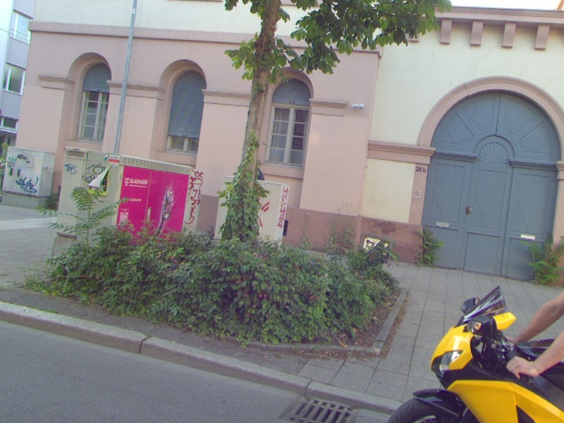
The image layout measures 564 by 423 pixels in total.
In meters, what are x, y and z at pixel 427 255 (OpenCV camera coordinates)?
(3.20, 0.94, 10.82)

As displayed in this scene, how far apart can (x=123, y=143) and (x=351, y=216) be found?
19.7 ft

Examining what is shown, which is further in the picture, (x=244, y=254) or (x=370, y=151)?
(x=370, y=151)

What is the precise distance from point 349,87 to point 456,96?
7.77 feet

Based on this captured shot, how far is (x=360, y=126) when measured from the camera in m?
10.9

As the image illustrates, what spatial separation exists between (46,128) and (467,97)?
10.5 meters

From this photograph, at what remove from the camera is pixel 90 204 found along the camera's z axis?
221 inches

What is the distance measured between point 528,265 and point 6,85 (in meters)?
26.3

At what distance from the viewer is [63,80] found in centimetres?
1337

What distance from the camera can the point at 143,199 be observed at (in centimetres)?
700

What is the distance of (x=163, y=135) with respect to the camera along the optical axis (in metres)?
12.9

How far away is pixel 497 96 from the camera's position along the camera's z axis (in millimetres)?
10560

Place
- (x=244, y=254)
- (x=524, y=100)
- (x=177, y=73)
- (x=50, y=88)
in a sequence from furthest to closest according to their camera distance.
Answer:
(x=50, y=88) > (x=177, y=73) > (x=524, y=100) > (x=244, y=254)

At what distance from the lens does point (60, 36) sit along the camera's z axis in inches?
532

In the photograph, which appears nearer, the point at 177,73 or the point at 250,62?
the point at 250,62

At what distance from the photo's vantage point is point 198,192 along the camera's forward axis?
9.43 metres

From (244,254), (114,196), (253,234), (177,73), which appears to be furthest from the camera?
(177,73)

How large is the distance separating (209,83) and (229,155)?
5.71ft

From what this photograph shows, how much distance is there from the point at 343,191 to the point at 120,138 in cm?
566

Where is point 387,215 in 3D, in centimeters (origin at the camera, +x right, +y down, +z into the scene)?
(238, 9, 1113)

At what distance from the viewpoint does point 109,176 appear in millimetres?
6527

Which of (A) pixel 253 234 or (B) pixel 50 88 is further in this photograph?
(B) pixel 50 88

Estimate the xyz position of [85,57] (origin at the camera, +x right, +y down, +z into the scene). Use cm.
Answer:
(-501, -383, 1344)
